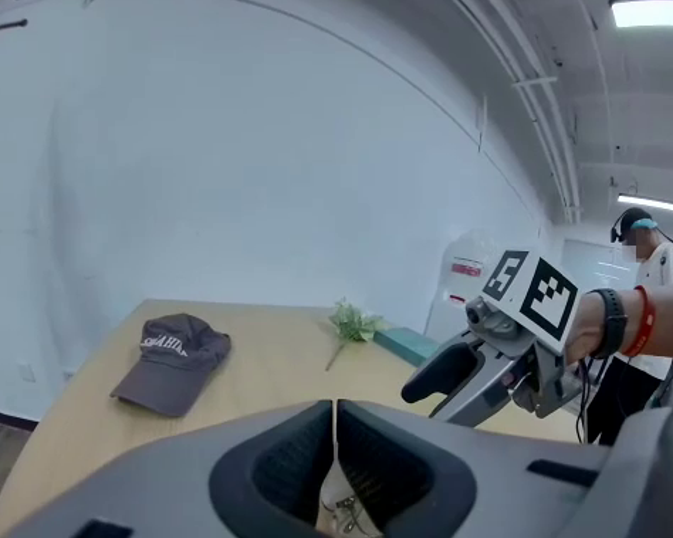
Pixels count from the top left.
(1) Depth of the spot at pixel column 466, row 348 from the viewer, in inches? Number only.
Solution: 7.9
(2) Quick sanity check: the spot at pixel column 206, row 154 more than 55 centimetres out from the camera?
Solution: yes
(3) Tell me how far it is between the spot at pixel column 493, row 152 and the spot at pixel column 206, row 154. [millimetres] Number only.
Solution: 2624
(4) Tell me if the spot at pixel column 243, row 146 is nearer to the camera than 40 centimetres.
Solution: no
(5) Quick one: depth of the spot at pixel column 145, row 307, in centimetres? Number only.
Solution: 60.6
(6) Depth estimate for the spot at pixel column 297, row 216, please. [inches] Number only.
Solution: 39.1
